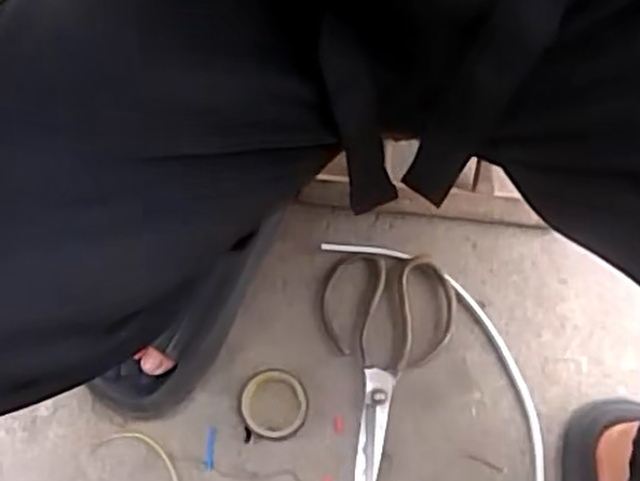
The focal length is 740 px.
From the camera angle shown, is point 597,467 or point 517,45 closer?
point 517,45

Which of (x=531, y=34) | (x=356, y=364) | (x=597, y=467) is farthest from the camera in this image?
(x=356, y=364)

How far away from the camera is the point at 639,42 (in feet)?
1.253

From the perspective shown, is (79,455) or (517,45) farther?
(79,455)

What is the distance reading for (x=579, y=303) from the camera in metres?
0.674

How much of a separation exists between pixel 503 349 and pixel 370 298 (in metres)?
0.121

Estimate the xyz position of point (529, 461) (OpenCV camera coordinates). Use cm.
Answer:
(17.1, 18.0, 62.5)

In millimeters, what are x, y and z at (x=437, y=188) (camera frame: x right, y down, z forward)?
(77, -34, 497)

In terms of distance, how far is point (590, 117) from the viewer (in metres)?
0.398

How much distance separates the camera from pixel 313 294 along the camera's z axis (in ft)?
2.214

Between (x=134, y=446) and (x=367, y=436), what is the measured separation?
0.199m

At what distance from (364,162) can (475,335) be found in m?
0.250

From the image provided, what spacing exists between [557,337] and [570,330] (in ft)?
0.044

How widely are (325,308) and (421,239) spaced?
0.358 feet

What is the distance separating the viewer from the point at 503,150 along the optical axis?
427 mm

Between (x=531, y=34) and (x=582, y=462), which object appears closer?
(x=531, y=34)

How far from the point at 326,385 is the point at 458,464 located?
4.94 inches

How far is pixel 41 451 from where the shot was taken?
61.7 centimetres

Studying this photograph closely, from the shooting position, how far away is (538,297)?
2.221 feet

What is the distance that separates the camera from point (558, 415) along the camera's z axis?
0.639 meters

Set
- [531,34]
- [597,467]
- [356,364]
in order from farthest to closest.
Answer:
[356,364], [597,467], [531,34]

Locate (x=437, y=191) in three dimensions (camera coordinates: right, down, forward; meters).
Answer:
(0.078, -0.032, 0.503)

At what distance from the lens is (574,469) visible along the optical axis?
24.16 inches
